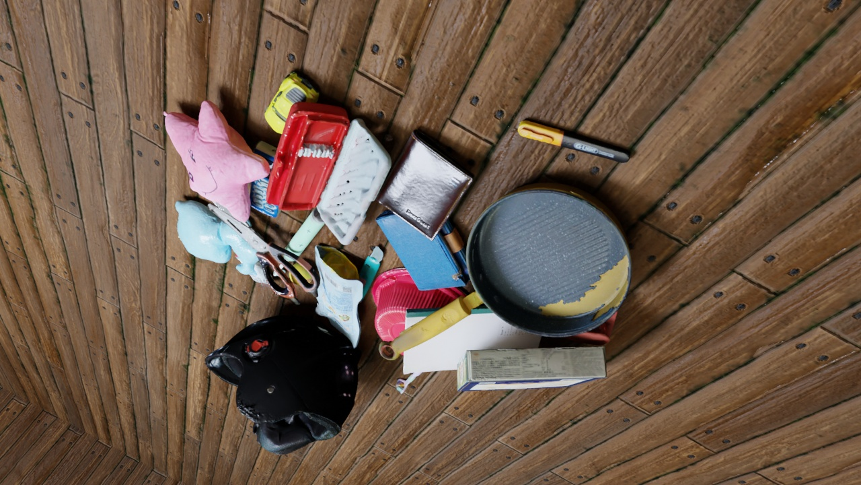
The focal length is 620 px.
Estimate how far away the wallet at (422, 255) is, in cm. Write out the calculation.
Opposite edges: (389, 210), (438, 288)
Real size ≈ 12.9 cm
Size in the image = sqrt((438 - 389)^2 + (288 - 210)^2) = 92 px
Distance from the camera = focal length * real size / size in the image = 620 * 12.9 / 92 = 86.9 cm
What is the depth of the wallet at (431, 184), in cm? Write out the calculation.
Opposite edges: (444, 153), (400, 217)
Real size ≈ 9.9 cm
Size in the image = sqrt((444 - 400)^2 + (217 - 153)^2) = 78 px
Distance from the camera = focal length * real size / size in the image = 620 * 9.9 / 78 = 78.7 cm
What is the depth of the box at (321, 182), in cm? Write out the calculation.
Opposite edges: (337, 107), (282, 210)
Real size ≈ 15.5 cm
Size in the image = sqrt((337 - 282)^2 + (210 - 107)^2) = 117 px
Distance from the camera = focal length * real size / size in the image = 620 * 15.5 / 117 = 82.1 cm
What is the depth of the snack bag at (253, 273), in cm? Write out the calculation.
Opposite edges: (236, 253), (268, 284)
Real size ≈ 7.8 cm
Size in the image = sqrt((268 - 236)^2 + (284 - 253)^2) = 45 px
Distance from the camera = focal length * real size / size in the image = 620 * 7.8 / 45 = 107.5 cm
